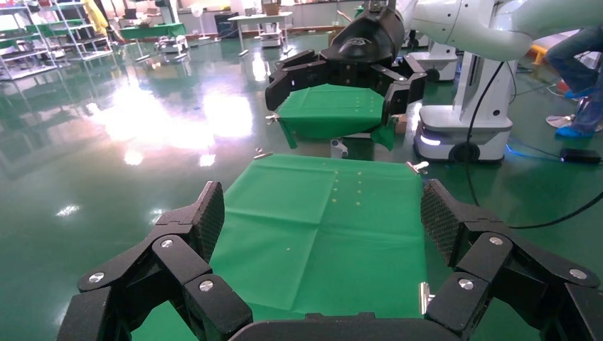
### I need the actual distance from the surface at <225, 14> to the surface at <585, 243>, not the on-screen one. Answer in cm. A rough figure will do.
597 centimeters

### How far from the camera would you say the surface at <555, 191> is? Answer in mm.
1581 millimeters

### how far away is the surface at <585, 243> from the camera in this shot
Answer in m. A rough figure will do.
1.25 meters

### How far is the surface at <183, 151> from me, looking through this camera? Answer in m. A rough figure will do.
2.19 meters

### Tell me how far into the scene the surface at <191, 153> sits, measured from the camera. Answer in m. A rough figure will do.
2.17 meters

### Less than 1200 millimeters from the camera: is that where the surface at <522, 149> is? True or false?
false

